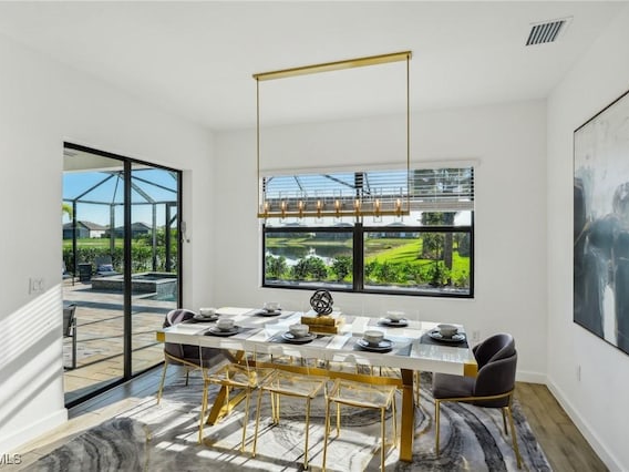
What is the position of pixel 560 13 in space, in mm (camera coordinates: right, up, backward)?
(1496, 1352, -2492)

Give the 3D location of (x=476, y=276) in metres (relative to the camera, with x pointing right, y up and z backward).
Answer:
(1.70, -0.42, -4.26)

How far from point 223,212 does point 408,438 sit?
11.4 feet

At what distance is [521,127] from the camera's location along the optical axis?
4.11m

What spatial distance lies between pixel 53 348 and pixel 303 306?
6.72 feet

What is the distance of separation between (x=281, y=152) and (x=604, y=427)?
3919 millimetres

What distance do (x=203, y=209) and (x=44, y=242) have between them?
2.14 m

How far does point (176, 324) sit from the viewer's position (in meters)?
3.26

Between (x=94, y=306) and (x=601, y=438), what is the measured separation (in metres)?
4.01

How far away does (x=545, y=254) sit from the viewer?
160 inches

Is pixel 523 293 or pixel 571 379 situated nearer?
pixel 571 379

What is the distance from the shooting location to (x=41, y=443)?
2.71 meters

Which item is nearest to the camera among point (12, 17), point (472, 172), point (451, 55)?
point (12, 17)

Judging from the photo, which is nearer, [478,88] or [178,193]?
[478,88]

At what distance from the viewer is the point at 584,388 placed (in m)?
3.05

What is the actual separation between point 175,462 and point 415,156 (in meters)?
3.59

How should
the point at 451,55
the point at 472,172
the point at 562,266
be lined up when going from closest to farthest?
the point at 451,55 → the point at 562,266 → the point at 472,172

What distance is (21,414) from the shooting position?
271 cm

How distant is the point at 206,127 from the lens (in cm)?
497

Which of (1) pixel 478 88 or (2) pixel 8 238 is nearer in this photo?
(2) pixel 8 238

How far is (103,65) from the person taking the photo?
3121mm

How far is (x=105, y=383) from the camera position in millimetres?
3607

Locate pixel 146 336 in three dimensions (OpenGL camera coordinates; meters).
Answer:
(-1.78, -1.06, -4.16)
